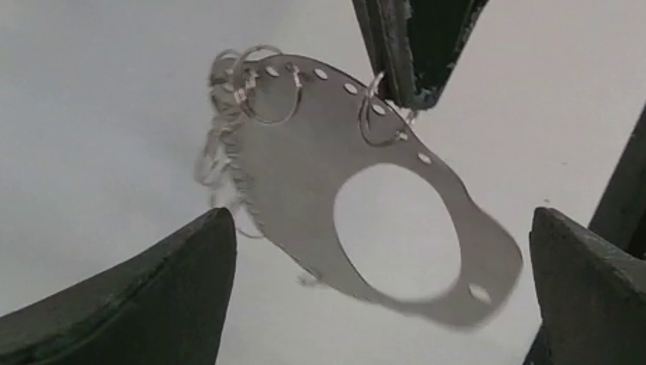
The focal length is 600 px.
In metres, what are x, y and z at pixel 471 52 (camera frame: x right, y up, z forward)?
(0.093, 0.082, 0.367)

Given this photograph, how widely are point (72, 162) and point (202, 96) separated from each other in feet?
0.36

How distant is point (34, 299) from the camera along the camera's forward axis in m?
0.46

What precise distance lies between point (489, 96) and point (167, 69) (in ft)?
0.72

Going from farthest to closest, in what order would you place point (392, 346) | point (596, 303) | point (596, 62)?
1. point (392, 346)
2. point (596, 62)
3. point (596, 303)

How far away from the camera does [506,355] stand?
0.37 meters

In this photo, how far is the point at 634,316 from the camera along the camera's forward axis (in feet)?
0.27

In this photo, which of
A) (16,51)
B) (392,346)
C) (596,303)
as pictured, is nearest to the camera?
(596,303)

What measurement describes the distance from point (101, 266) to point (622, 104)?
0.36 meters

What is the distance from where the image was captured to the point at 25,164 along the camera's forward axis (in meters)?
0.46

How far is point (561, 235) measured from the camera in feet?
0.40

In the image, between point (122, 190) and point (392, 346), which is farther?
point (122, 190)

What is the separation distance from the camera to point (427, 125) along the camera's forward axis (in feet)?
1.24

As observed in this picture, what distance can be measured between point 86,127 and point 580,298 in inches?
15.76

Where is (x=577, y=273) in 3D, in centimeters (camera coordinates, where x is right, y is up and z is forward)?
(4.8, -1.7, 10.9)

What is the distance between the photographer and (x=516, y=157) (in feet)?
1.19

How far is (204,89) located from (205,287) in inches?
11.97

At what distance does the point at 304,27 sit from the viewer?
39.6 cm

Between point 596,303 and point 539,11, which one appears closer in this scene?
point 596,303

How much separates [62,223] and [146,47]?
0.14 meters

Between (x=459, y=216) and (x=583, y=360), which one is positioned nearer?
(x=583, y=360)

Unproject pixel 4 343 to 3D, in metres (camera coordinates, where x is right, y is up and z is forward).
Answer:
(-0.037, -0.019, 0.076)

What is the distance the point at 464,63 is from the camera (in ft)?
1.21
